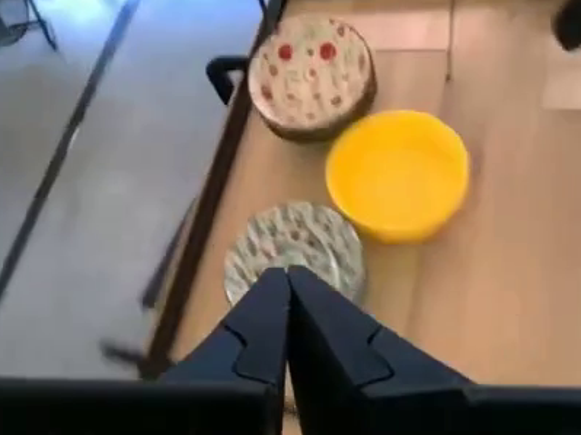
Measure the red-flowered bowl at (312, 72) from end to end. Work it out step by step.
Actual size ~ 12.3 cm
Edges: (249, 78), (373, 78)
Apparent size = 373 - 249 = 124 px
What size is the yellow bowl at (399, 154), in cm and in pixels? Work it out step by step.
Actual size ~ 11.3 cm
Edges: (352, 220), (446, 126)
Apparent size = sqrt((446 - 352)**2 + (220 - 126)**2) = 133 px
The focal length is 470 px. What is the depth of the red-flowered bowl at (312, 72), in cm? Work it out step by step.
Distance = focal length * actual size / apparent size = 470 * 12.3 / 124 = 46.6 cm
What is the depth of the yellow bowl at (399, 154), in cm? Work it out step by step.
Distance = focal length * actual size / apparent size = 470 * 11.3 / 133 = 39.9 cm
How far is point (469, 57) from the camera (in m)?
0.55
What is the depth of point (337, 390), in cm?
6.5
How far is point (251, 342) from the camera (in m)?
0.07
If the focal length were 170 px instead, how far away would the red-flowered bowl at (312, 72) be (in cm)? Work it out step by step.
Distance = focal length * actual size / apparent size = 170 * 12.3 / 124 = 16.9 cm
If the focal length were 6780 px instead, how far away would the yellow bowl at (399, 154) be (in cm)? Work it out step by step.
Distance = focal length * actual size / apparent size = 6780 * 11.3 / 133 = 576.0 cm
